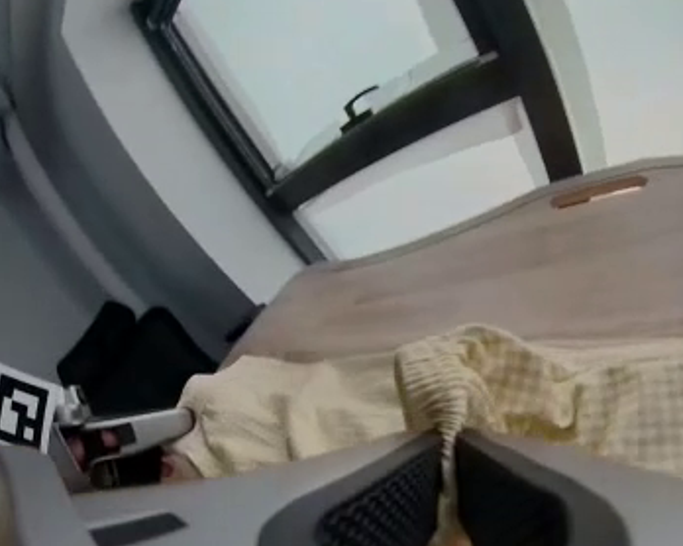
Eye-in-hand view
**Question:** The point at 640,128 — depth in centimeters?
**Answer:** 38.3 cm.

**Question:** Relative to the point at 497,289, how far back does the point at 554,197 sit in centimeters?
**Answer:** 4.5 cm.

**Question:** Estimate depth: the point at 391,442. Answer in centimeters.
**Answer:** 9.3 cm.

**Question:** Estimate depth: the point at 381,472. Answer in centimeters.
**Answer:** 7.3 cm.

